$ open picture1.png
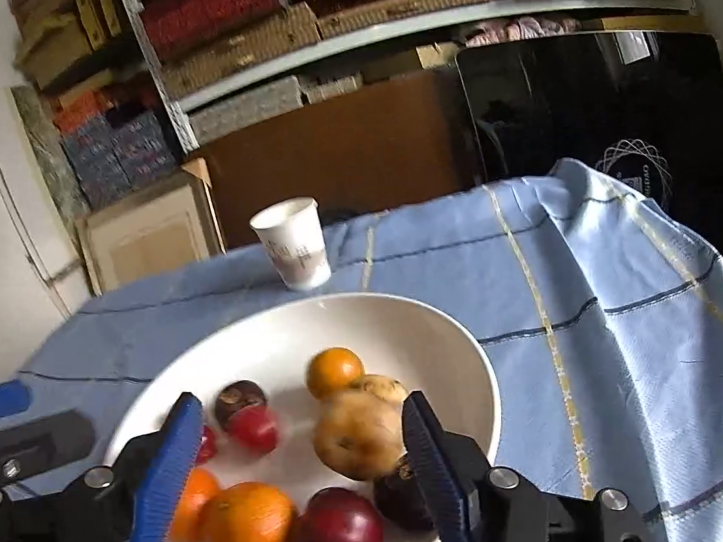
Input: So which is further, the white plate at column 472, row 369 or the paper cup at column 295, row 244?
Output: paper cup
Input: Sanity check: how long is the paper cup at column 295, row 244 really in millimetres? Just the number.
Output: 108
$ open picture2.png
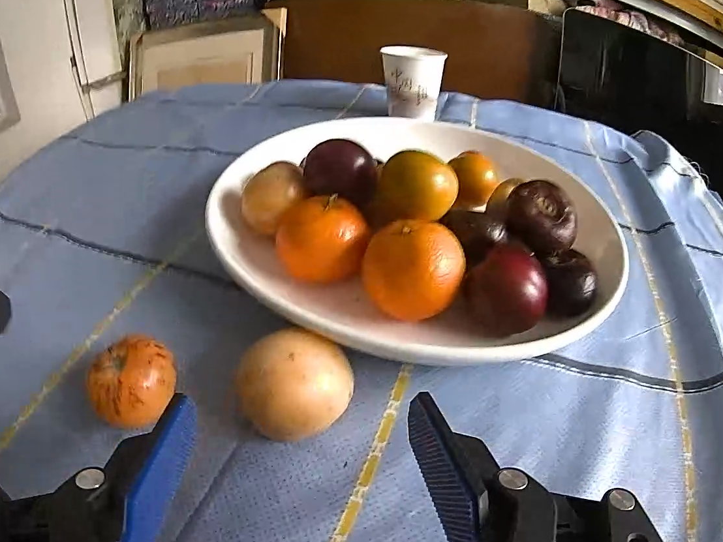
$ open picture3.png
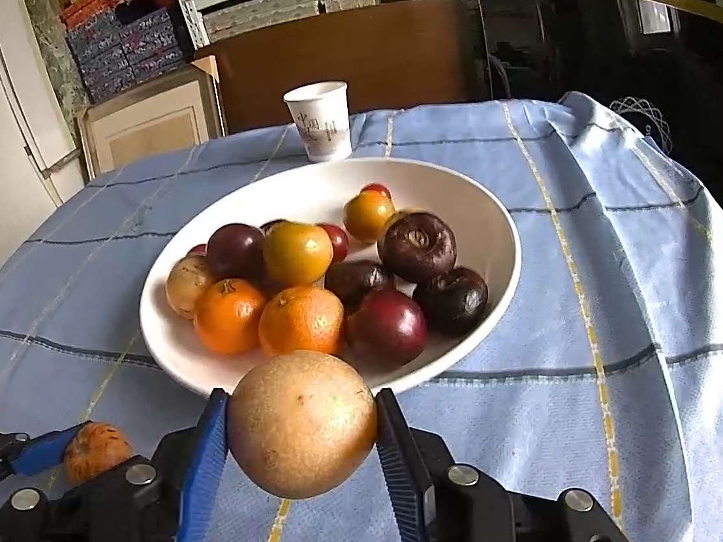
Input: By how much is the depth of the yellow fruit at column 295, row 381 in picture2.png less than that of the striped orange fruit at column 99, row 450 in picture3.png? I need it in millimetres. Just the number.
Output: 36
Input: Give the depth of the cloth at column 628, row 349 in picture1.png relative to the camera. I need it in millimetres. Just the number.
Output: 202
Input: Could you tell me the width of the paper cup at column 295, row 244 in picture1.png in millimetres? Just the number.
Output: 62
